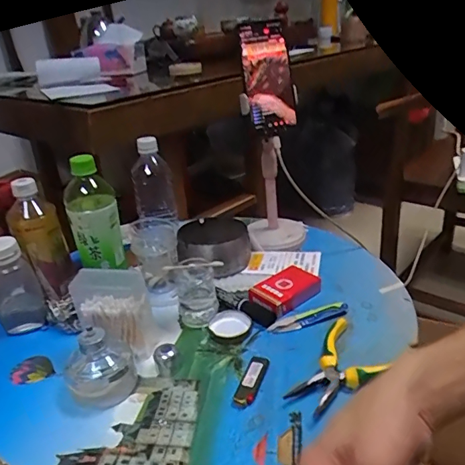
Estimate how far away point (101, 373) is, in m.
0.45
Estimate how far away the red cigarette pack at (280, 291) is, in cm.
62.2
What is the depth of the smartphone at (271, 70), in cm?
65.6
